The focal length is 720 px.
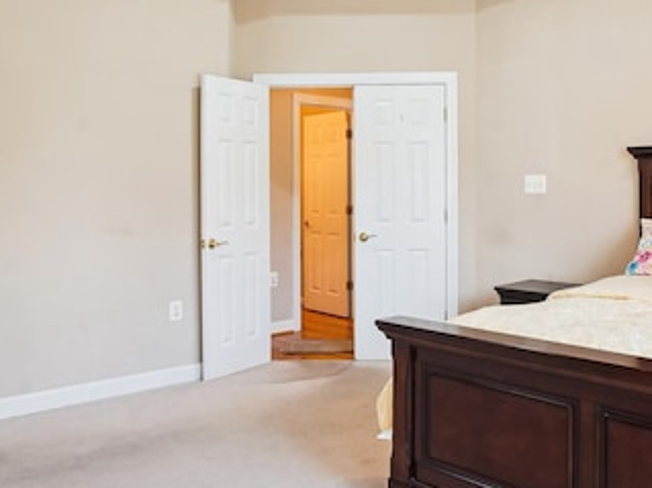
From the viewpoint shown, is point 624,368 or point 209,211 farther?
point 209,211

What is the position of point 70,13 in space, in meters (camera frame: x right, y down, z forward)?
(-1.44, -1.31, 4.03)

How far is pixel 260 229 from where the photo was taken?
4.99m

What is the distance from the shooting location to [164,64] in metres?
4.45

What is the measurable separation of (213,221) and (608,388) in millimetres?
3044

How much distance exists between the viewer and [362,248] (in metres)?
5.05

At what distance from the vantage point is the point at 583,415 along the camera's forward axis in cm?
212

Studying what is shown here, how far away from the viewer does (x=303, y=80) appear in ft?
16.2

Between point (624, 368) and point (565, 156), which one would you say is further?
point (565, 156)

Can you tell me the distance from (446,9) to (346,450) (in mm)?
3099

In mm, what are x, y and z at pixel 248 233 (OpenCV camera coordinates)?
(-522, -78, 4890)

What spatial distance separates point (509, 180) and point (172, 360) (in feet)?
8.17

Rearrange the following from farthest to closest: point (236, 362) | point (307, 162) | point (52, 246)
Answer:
point (307, 162), point (236, 362), point (52, 246)

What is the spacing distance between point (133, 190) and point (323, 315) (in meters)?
3.04

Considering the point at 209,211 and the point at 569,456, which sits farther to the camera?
the point at 209,211

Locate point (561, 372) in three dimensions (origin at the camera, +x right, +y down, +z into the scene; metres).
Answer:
(0.70, 0.38, 2.14)

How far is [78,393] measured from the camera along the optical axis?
4202mm

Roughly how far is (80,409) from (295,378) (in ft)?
4.22

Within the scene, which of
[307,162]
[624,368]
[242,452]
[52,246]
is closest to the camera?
[624,368]

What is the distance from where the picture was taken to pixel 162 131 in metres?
4.48

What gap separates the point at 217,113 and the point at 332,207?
91.9 inches

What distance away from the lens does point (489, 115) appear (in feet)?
15.9

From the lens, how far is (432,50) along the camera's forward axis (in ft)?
16.2
